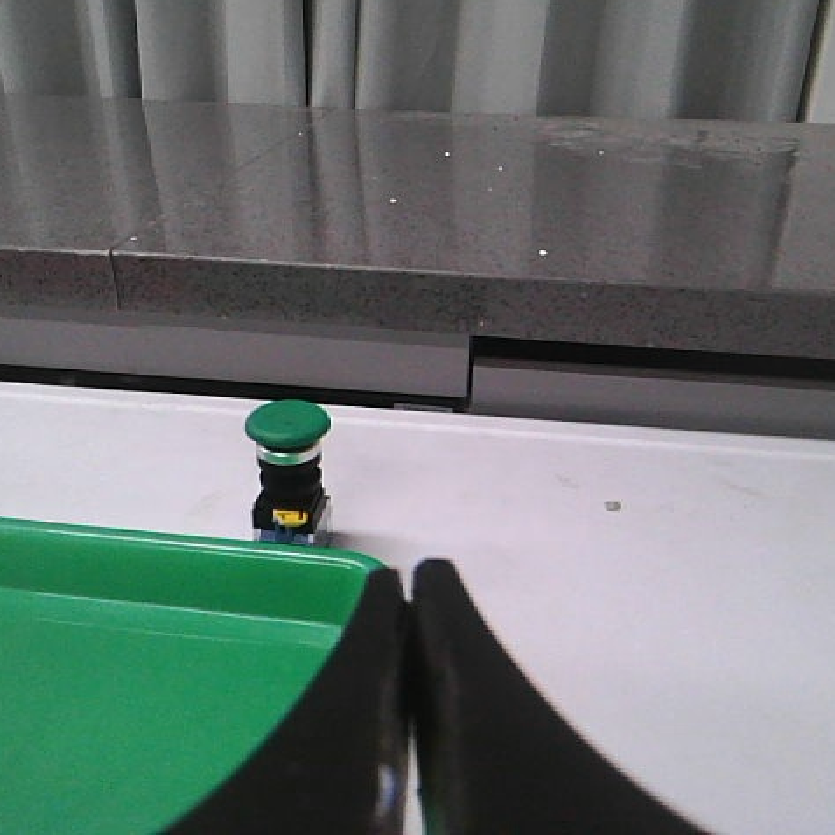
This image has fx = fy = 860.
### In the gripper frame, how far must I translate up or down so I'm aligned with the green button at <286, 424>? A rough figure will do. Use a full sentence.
The up/down offset of the green button at <286, 424> from the tool axis, in the gripper's own frame, is 3 in down.

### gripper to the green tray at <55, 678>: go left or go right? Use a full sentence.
The lateral correction needed for the green tray at <55, 678> is to the left.

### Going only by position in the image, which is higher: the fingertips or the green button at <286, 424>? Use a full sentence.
The green button at <286, 424> is higher in the image.

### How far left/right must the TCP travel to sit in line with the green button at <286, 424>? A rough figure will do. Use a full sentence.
The off-center distance of the green button at <286, 424> from the gripper centerline is 2 in to the left.

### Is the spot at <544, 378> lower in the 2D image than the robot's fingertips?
No.

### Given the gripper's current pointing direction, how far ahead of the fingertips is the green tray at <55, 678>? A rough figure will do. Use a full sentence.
Ignoring sideways offset, the green tray at <55, 678> is ahead of the fingertips along the approach axis by 7 in.

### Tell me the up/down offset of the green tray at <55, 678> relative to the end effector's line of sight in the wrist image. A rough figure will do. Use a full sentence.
In tool coordinates, the vertical delta from the gripper's pointing axis to the green tray at <55, 678> is 6 in down.

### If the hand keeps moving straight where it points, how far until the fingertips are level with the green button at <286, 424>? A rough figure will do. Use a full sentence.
The axial distance from the jaws to the green button at <286, 424> is 10 in.

